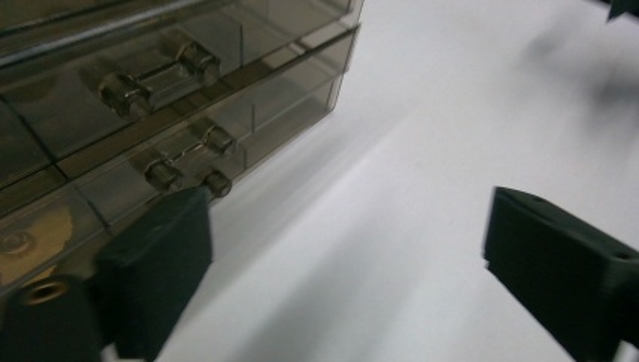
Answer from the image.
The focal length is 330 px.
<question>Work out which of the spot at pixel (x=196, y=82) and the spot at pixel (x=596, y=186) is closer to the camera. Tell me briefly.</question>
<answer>The spot at pixel (x=196, y=82) is nearer.</answer>
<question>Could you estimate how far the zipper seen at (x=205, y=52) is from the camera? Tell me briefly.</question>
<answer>No zipper in view, so I can't say.</answer>
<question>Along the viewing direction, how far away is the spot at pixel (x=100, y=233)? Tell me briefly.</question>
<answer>About 0.120 m from the camera.</answer>
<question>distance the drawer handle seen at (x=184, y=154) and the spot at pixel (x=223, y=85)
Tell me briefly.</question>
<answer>My estimate is 0.032 m.</answer>
